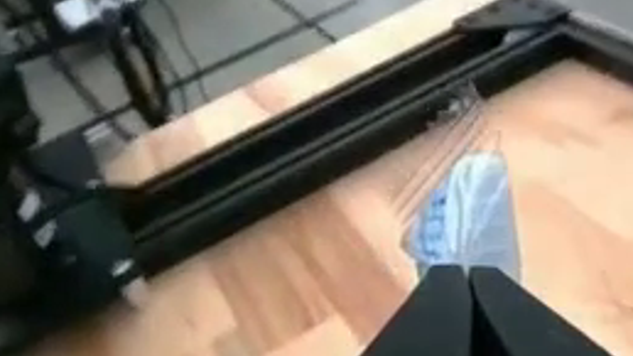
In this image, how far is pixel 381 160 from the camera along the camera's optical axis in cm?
48.7

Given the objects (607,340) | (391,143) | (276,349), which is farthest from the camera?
(391,143)

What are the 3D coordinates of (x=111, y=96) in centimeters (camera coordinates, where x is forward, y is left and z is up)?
(284.4, 70.4, 28.3)

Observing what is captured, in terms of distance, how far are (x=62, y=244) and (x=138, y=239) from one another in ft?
0.13

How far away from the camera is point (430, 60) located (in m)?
0.54

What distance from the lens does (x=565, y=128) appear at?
0.45 m

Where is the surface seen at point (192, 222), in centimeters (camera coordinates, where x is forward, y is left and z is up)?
(46.7, 7.0, -2.5)

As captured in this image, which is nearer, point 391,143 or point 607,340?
point 607,340

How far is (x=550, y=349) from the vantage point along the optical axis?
0.08m

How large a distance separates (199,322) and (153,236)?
7.0cm

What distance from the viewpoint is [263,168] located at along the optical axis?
0.51 meters

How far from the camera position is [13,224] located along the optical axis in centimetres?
43.2

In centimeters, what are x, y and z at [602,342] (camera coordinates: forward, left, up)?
(32.2, -11.9, -6.8)

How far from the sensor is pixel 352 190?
0.47 m

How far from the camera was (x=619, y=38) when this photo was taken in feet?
1.61

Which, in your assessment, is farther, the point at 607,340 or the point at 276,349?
the point at 276,349

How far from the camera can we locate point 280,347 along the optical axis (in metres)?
0.38

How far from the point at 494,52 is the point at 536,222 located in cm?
15.8

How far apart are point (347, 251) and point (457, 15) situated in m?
0.27

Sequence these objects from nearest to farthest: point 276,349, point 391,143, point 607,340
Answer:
point 607,340
point 276,349
point 391,143

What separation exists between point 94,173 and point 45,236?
0.257ft

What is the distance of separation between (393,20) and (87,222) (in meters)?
0.30
